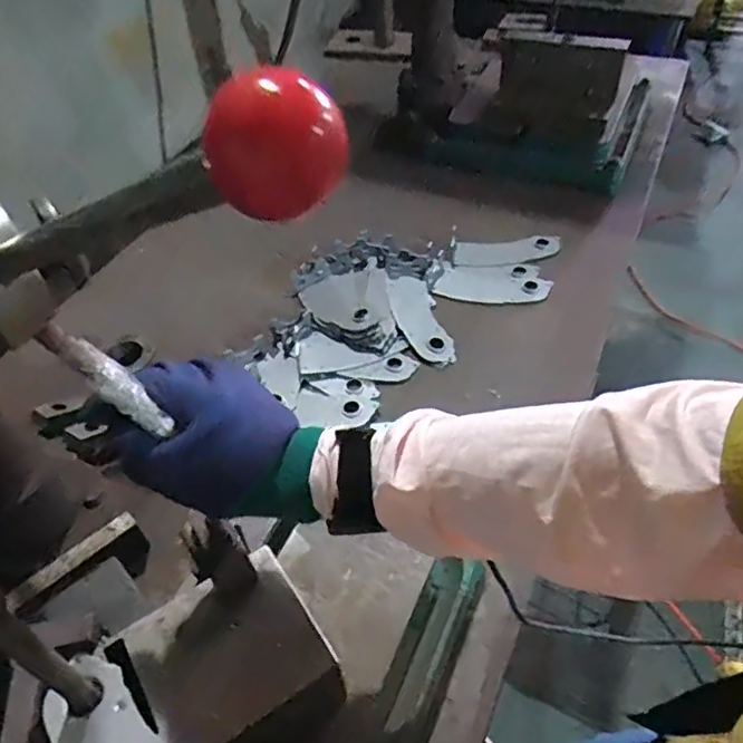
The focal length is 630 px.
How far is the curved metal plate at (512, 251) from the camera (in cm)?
103.0
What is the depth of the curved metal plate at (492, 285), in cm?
97.7
